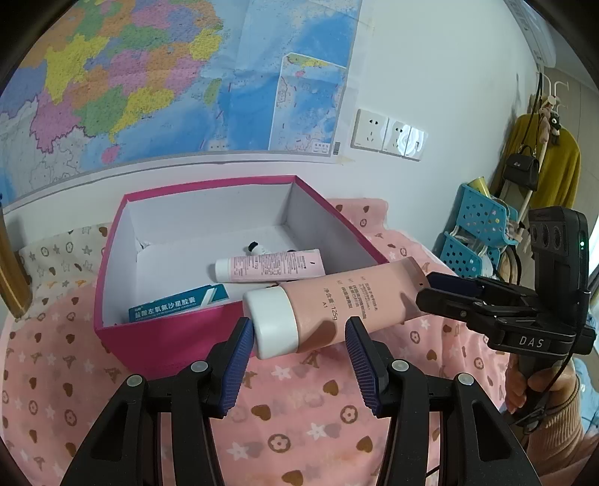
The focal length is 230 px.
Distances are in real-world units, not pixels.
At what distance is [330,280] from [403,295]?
2.49 inches

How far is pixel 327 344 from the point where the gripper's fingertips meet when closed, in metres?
0.03

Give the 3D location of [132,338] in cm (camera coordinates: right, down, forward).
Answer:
(-12.8, 5.7, 13.5)

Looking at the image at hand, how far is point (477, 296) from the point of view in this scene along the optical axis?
169 mm

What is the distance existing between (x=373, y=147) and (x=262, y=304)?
1.491ft

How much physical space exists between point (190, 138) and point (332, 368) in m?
0.38

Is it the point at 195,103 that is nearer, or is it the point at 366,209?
the point at 195,103

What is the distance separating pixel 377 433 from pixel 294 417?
0.09m

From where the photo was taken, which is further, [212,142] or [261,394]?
[212,142]

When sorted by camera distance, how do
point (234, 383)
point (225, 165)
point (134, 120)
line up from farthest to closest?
point (225, 165), point (134, 120), point (234, 383)

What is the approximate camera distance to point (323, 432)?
0.590 ft

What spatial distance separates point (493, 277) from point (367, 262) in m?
0.83

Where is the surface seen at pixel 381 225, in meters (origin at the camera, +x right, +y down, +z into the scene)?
(0.207, -0.095, 0.561)

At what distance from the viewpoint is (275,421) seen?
0.604 feet

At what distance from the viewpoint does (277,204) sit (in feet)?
1.32

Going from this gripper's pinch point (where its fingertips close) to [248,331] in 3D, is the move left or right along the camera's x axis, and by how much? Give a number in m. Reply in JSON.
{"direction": "left", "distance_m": 0.025}

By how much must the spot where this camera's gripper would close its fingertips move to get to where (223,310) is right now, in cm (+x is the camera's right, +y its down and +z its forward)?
(-5.7, 0.1, 3.1)

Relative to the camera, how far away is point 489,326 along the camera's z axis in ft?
0.34

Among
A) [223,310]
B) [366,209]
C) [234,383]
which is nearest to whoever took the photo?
[234,383]

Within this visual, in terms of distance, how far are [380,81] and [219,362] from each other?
52.5 centimetres

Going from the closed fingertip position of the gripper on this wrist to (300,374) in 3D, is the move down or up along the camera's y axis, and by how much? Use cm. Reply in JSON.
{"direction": "down", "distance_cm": 8.6}

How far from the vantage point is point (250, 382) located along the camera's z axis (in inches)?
8.39

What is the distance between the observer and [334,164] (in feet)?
1.44

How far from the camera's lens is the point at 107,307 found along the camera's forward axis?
5.89 inches

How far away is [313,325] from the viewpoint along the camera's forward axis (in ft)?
0.42

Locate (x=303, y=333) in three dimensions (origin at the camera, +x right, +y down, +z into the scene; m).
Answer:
(0.001, 0.039, 0.124)

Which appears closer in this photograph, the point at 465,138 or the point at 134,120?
the point at 134,120
